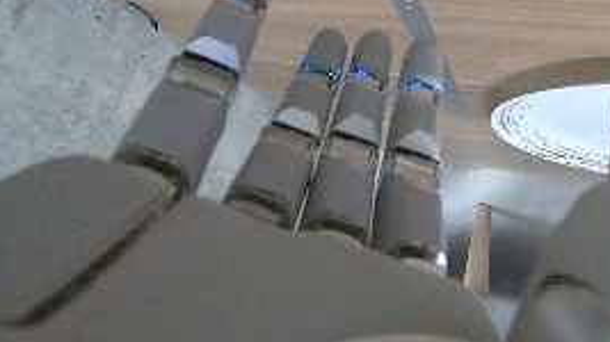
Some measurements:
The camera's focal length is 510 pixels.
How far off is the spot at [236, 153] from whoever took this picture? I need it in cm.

58.9

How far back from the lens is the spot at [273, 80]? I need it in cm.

52.2

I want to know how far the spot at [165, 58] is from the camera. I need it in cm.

47.5

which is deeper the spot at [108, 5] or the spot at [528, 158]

spot at [528, 158]

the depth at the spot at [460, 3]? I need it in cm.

26.2

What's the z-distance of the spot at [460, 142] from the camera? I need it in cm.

57.3

